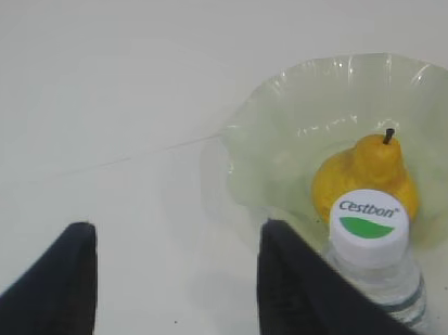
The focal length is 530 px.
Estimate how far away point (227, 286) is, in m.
0.417
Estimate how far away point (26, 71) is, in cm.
72.3
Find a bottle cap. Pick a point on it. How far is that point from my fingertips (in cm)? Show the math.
Where the fingertips would meet: at (176, 259), depth ≈ 12.0 cm
Bottle cap: at (369, 222), depth ≈ 22.7 cm
Ahead = object depth - fingertip depth = 22.7 - 12.0 = 10.7 cm
Right of the fingertips ≈ 8.4 cm
Down from the fingertips ≈ 1.2 cm
Total distance = √(ahead² + right² + down²) = √(10.7² + 8.4² + 1.2²) = 13.7 cm
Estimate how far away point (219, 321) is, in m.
0.398
